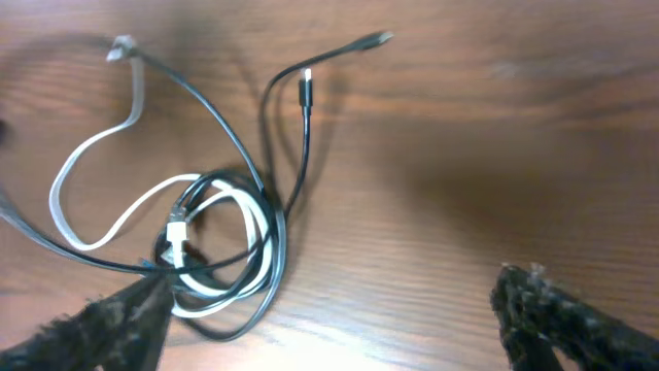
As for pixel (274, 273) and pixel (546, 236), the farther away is pixel (274, 273).
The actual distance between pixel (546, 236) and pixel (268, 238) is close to 184 mm.
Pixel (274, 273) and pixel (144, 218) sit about 139 mm from each other.
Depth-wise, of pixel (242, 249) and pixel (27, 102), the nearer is pixel (242, 249).
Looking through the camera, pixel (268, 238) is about 246 mm away.
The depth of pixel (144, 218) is 294 mm.
